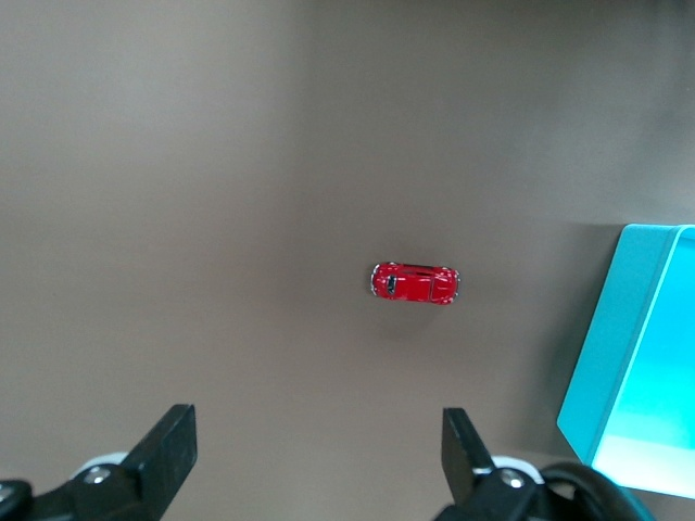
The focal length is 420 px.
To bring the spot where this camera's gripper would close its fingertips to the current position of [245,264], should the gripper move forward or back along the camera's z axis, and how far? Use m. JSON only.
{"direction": "forward", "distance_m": 0.373}

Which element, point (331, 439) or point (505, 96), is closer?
point (505, 96)

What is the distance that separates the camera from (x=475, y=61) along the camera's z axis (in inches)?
19.52

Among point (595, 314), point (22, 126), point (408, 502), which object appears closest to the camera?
point (22, 126)

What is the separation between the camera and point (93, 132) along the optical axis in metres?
0.50

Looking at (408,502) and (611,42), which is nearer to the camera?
(611,42)

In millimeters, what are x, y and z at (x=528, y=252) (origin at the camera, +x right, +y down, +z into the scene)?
(232, -13, 546)

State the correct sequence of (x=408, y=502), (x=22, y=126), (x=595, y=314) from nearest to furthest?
(x=22, y=126)
(x=595, y=314)
(x=408, y=502)

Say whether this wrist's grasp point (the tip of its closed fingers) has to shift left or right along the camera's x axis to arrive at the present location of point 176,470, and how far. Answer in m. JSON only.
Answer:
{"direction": "left", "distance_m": 0.044}

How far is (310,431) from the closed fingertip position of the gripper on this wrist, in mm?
463

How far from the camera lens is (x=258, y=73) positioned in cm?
49.1

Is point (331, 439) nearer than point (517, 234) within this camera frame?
No

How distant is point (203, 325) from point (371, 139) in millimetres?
322

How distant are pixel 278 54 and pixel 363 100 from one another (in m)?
0.11

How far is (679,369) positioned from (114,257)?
30.79 inches

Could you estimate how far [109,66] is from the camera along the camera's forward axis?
1.591 feet

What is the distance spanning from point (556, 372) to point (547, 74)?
39.2cm

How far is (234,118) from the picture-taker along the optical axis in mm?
501

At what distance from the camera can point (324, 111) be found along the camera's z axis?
1.647ft

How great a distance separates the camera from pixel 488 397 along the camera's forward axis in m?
0.59

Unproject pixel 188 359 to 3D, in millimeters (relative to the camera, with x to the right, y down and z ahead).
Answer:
(-217, 131, 561)

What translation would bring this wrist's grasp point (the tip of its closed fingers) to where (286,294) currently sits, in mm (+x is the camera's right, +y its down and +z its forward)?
(-72, -18, 383)

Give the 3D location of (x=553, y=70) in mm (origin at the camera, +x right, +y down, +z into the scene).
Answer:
(244, -231, 500)

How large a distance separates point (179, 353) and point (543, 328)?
1.612ft

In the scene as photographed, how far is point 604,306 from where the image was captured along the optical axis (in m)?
0.54

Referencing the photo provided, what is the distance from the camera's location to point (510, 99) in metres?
0.51

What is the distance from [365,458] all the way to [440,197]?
382mm
